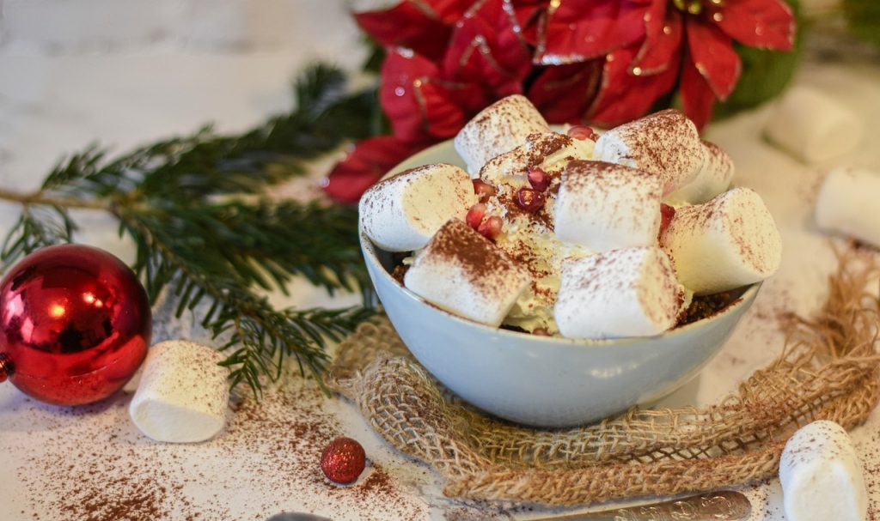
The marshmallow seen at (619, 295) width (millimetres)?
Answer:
I'd put it at 24 millimeters.
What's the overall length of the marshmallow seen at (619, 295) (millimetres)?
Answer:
Around 36 millimeters, longest side.
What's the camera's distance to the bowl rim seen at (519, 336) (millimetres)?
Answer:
385 millimeters.
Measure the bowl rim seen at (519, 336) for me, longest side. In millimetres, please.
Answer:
Roughly 113 millimeters at its longest.
